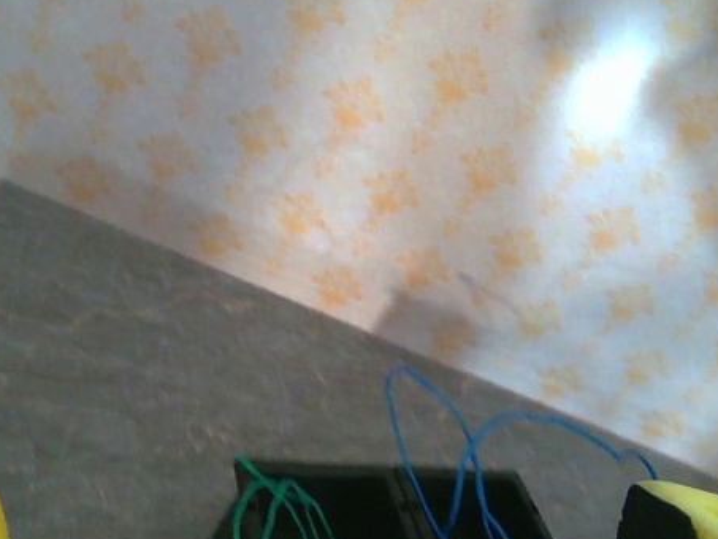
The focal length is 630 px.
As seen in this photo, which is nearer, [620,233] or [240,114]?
[240,114]

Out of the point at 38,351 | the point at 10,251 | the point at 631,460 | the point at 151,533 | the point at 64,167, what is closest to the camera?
the point at 151,533

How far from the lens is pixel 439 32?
21.38 inches

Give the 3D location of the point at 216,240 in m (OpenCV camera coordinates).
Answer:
(-0.151, -0.031, 0.649)

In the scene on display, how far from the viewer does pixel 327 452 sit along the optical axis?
0.533m

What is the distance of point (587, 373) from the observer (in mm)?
736

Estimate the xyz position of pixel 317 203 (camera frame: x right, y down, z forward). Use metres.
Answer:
(-0.042, -0.066, 0.628)

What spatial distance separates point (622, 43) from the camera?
54.8 centimetres

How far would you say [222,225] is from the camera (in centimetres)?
64.1

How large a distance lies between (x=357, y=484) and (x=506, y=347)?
338 mm

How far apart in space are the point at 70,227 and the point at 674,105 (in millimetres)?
576

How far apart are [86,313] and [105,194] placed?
0.152 metres

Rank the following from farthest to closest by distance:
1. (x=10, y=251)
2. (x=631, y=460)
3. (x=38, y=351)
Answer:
(x=631, y=460), (x=10, y=251), (x=38, y=351)

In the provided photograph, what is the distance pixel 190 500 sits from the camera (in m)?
0.434

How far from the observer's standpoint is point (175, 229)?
64.2cm

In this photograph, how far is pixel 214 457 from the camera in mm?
473

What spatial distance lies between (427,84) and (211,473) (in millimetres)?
377

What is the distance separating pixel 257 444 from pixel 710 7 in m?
0.512

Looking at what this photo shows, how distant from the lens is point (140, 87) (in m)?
0.566

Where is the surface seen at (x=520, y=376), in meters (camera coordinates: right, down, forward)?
(0.186, 0.125, 0.740)

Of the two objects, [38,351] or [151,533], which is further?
[38,351]

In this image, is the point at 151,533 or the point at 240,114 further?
the point at 240,114

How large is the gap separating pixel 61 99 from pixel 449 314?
0.453 meters
